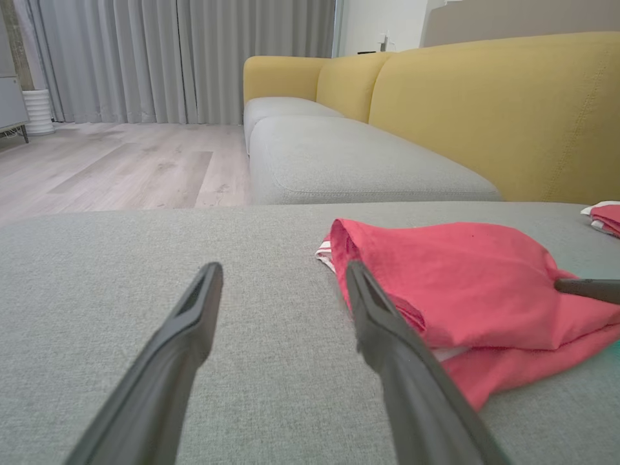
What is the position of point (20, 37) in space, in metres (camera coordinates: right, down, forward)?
(-2.387, -1.629, 2.354)

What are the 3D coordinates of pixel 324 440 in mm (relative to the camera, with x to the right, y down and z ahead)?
(8, 114, 167)

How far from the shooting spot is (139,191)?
1.50m

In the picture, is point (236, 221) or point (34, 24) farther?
point (34, 24)

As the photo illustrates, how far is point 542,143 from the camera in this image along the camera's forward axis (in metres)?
0.73

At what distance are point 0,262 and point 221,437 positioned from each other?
30.8cm

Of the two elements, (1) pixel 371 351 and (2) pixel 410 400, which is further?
(1) pixel 371 351

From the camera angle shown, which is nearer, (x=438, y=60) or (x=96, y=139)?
(x=438, y=60)

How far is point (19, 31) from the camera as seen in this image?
2348 mm

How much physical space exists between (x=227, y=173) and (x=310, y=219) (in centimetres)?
156.4

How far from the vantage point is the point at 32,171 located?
5.494ft

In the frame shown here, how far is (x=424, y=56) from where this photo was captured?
1.23m

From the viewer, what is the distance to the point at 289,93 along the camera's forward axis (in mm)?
2709

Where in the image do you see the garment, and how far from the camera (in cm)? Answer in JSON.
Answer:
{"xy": [469, 285], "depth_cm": 24.9}

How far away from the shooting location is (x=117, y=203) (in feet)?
4.45

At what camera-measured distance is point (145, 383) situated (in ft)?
0.19

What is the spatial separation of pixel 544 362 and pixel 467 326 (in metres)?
0.06

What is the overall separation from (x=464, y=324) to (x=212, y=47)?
374.0 centimetres
